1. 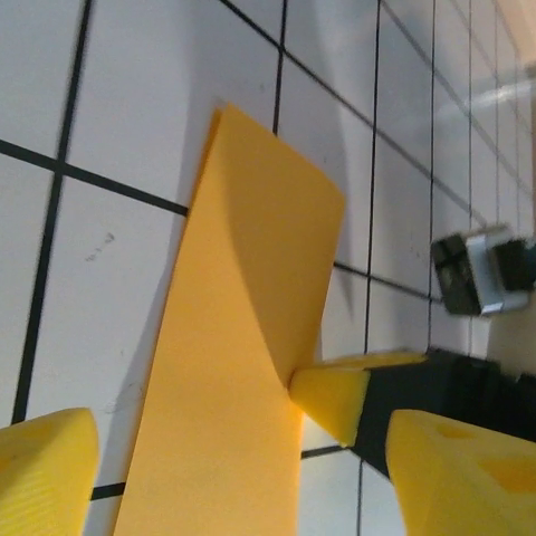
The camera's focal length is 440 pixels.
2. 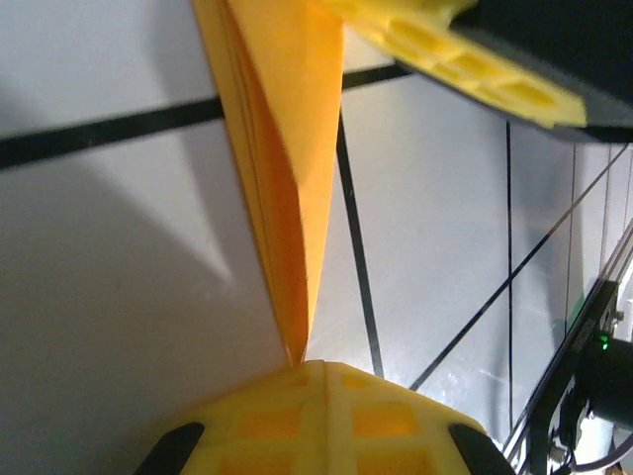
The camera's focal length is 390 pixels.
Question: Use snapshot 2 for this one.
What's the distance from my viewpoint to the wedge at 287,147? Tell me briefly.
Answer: Roughly 7.7 centimetres.

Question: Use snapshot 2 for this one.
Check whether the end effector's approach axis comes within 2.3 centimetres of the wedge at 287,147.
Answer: nope

